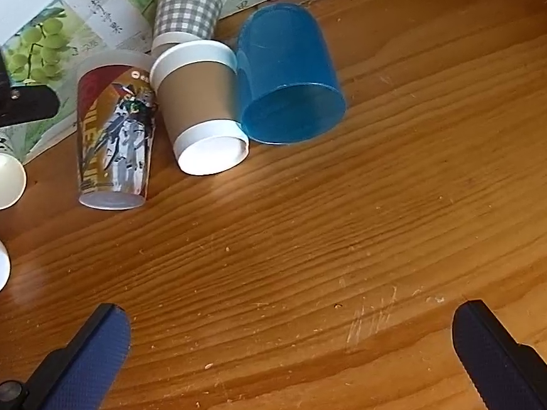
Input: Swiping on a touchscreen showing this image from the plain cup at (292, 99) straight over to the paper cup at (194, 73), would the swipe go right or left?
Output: Left
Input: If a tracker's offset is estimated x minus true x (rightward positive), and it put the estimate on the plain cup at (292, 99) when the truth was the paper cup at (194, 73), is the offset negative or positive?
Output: Positive
